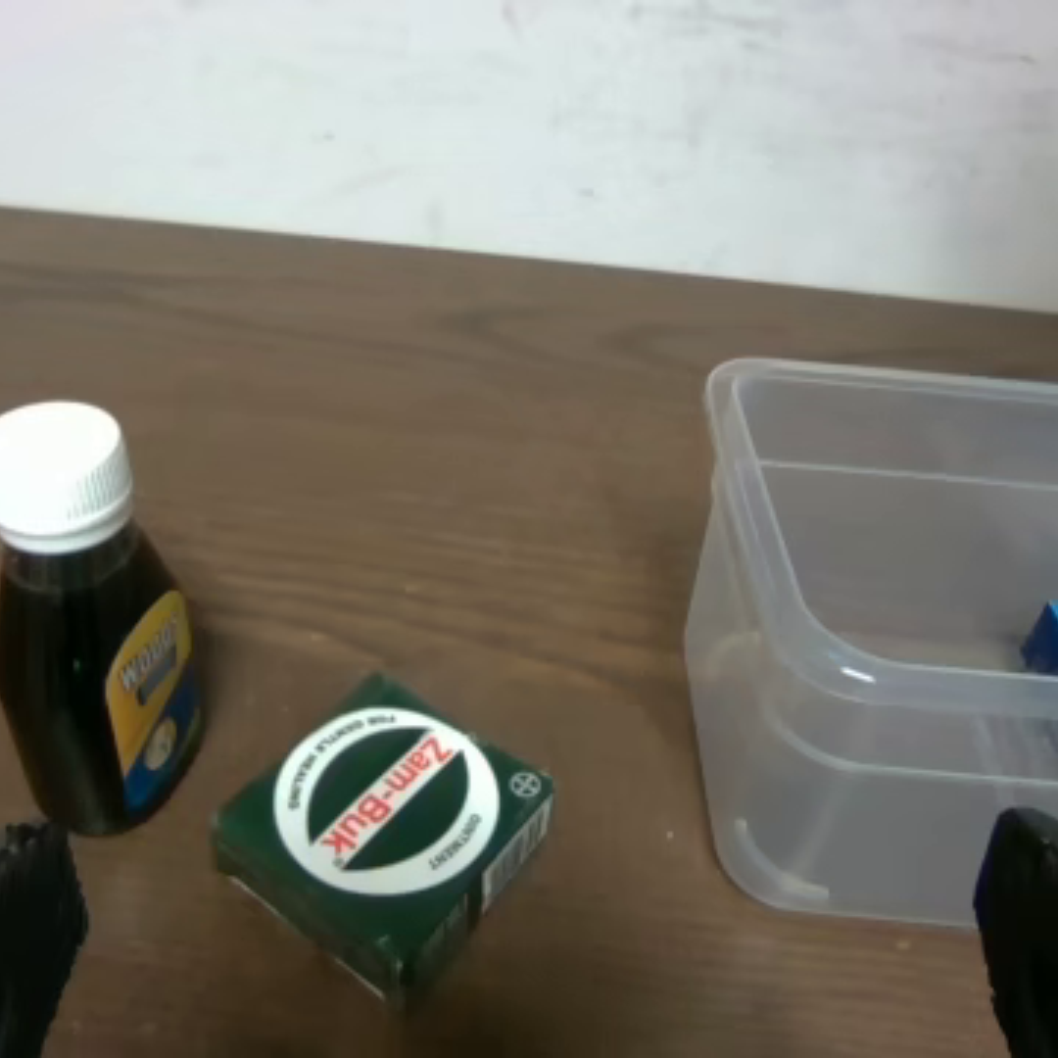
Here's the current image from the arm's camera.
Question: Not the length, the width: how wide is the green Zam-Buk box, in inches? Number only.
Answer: 2.5

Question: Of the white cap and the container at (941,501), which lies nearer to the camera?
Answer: white cap

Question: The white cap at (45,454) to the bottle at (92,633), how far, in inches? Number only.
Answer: 1.7

